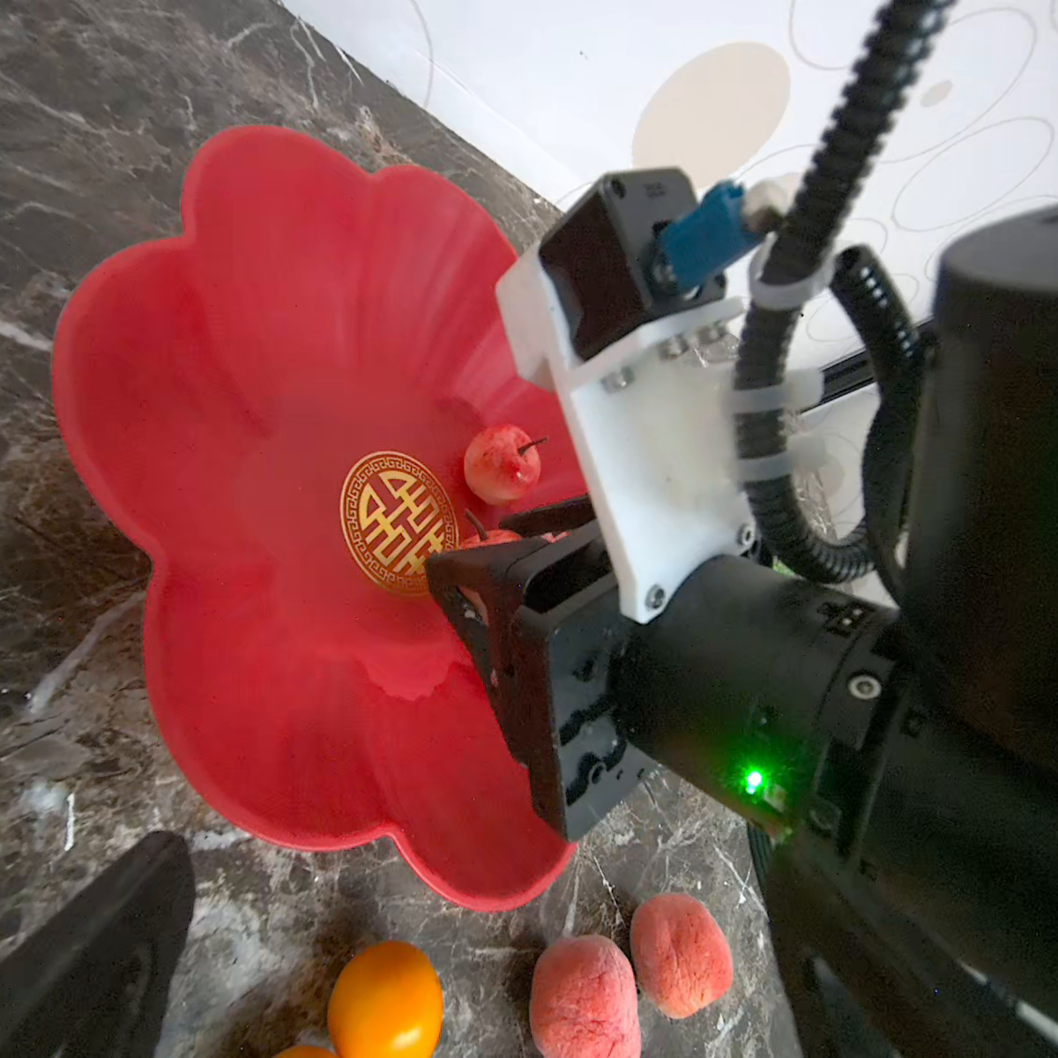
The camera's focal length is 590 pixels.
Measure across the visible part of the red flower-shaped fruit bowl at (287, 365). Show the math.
Actual size ~ 22.0 cm
Edge pixels: (224, 133), (456, 902)
Apparent size = sqrt((456 - 224)**2 + (902 - 133)**2) = 803 px
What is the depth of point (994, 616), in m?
0.08
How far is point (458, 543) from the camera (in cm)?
26.7
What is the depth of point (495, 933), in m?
0.23
